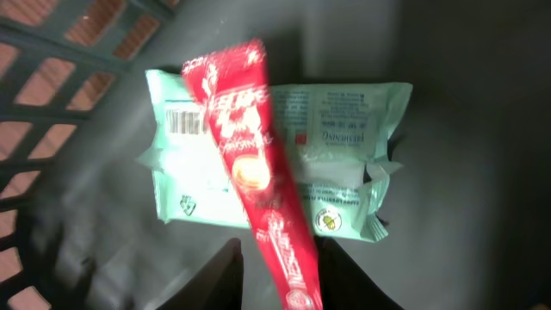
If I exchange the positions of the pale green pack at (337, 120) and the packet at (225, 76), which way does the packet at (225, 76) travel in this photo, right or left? right
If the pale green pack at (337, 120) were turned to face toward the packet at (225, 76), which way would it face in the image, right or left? left
